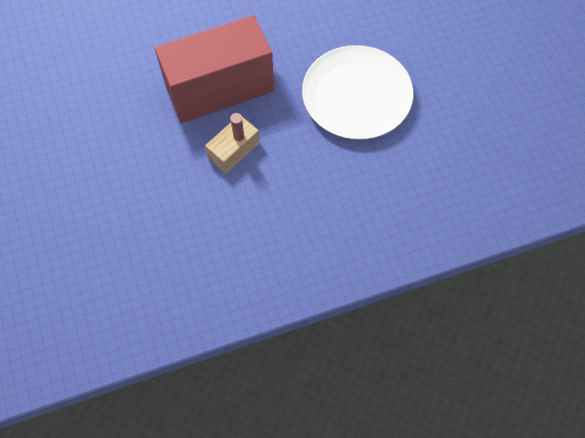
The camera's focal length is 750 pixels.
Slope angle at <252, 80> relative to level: 90 deg
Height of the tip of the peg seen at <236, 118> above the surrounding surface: 1.8 inches
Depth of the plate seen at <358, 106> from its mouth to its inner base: 0.7 inches
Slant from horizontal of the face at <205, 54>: 0 deg
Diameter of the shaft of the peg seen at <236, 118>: 0.6 inches
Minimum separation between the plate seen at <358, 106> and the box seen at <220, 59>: 1.5 inches
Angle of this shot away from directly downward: 24 deg
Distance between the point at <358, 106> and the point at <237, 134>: 7.2 inches
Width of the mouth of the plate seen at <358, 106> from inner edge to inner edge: 5.8 inches
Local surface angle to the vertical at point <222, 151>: 89 deg
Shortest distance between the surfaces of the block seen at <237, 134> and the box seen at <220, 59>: 1.4 inches
